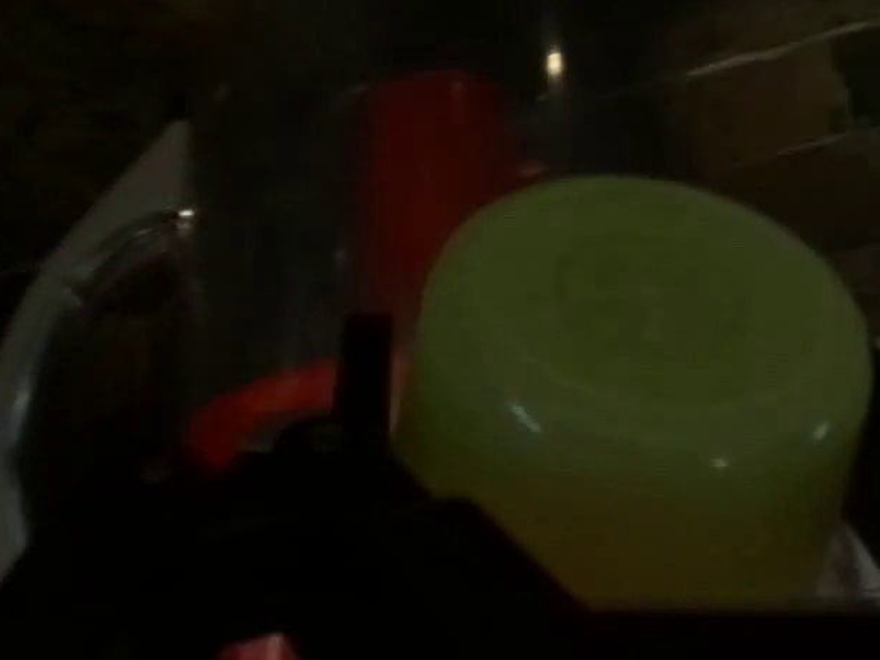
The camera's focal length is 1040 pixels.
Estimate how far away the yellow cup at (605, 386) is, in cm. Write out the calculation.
Physical size ≈ 5.3 cm
Endpoints: (413, 336), (853, 451)
Size in the image = sqrt((853 - 413)^2 + (451 - 336)^2) = 455 px
Distance = focal length * physical size / size in the image = 1040 * 5.3 / 455 = 12.1 cm
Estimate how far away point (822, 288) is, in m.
0.133
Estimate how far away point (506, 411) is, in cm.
11.8
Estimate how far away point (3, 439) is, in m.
0.326
